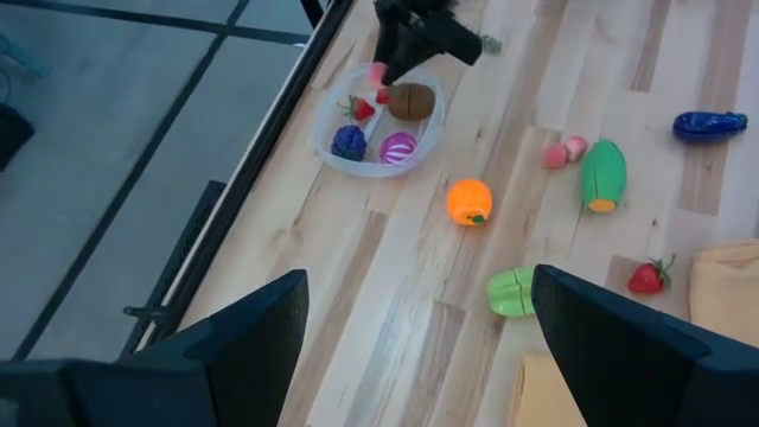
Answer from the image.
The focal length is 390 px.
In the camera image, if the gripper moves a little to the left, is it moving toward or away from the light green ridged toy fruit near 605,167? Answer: away from
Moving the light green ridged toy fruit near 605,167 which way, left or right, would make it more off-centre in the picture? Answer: right
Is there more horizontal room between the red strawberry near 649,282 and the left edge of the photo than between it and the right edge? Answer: yes
